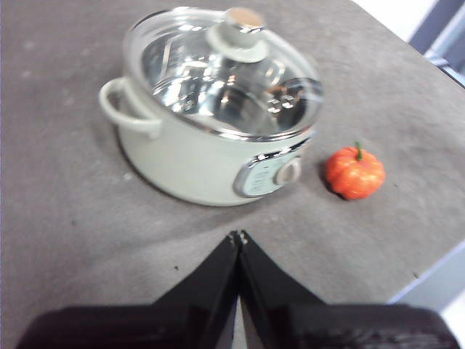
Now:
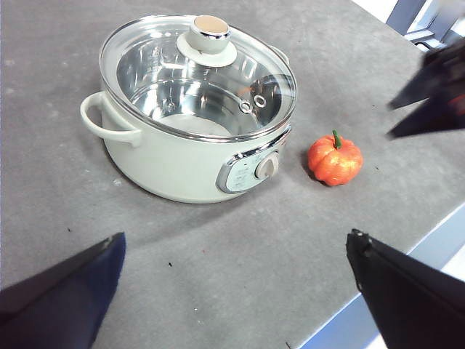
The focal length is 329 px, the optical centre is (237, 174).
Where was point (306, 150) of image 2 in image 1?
[324, 160]
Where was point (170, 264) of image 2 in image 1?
[176, 267]
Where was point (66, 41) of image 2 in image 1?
[88, 30]
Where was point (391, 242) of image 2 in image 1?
[410, 265]
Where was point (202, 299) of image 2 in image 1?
hidden
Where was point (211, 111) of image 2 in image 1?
[230, 114]
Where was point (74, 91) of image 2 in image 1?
[91, 80]
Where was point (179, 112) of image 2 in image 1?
[197, 112]
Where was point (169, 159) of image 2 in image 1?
[186, 155]
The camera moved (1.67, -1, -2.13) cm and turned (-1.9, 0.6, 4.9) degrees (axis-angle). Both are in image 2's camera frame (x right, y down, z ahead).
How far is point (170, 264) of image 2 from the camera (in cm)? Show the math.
Same point in image 1: (176, 267)
Lens distortion: small
Without the rotation = (176, 267) rotated by (1.9, -0.6, -4.9) degrees = (181, 260)
Disparity in x = 181 - 170 = 11 px
Pixels from centre = 181 - 237 = -56 px
Depth = (focal length * move right - pixels from centre * move ahead) / disparity = (329 * 1.67 - (-56) * (-2.13)) / 11 = (549.43 - 119.28) / 11 = 430.15 / 11 = 39.1 cm
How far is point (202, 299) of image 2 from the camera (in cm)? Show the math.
Same point in image 1: hidden, so can't triangulate
Estimated depth ≈ 37.7 cm
